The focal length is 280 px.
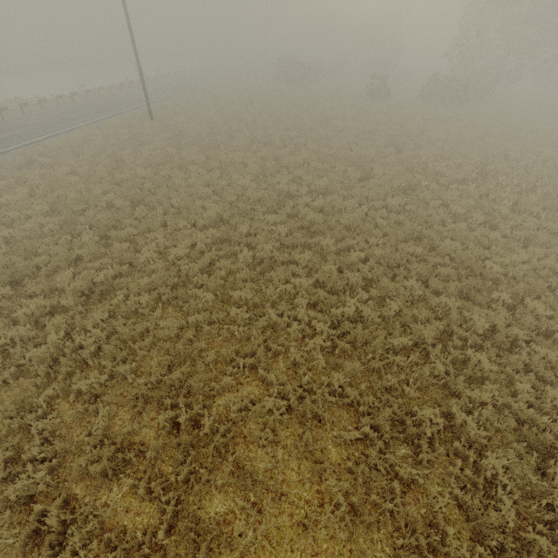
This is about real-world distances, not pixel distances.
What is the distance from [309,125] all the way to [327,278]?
18839mm

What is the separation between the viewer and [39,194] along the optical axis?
12.7 meters

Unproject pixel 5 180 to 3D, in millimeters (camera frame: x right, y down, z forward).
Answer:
(-14320, -5185, 14617)

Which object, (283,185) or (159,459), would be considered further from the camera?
(283,185)

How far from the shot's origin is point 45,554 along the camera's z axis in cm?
411

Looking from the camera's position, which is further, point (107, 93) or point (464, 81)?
point (107, 93)

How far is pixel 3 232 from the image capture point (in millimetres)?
10070

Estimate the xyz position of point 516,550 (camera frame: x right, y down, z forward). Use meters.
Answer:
(3.66, 4.19, 4.30)

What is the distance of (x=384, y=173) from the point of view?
1575cm

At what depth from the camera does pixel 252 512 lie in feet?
15.0

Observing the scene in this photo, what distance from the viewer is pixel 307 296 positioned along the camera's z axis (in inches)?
320

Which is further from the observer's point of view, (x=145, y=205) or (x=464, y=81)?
(x=464, y=81)

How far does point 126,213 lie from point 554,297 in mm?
14991

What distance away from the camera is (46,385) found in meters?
6.35

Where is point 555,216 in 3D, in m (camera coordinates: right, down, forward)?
(11.71, -2.64, 11.80)

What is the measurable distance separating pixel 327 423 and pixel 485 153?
20.1m

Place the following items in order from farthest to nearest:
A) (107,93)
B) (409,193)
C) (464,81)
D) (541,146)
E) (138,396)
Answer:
1. (107,93)
2. (464,81)
3. (541,146)
4. (409,193)
5. (138,396)

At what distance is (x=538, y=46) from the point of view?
27.6 meters

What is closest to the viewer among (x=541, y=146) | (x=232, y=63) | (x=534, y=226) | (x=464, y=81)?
(x=534, y=226)

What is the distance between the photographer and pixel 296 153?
1783 centimetres
